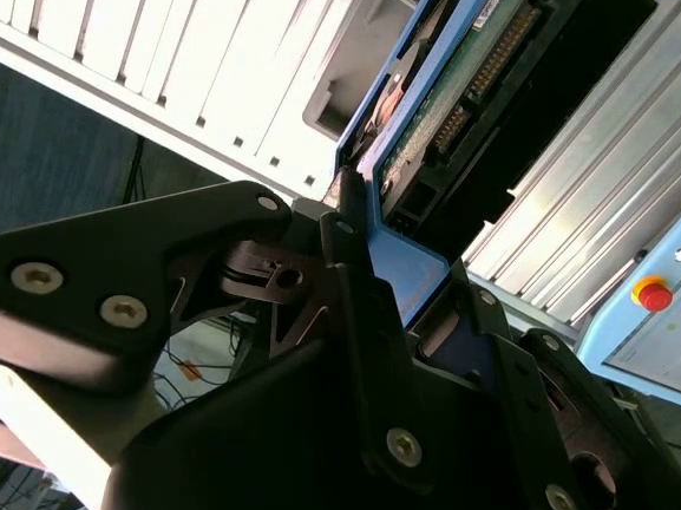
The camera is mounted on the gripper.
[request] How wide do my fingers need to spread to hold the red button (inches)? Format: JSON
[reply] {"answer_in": 1.4}
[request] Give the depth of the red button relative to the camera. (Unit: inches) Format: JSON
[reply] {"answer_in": 18.7}
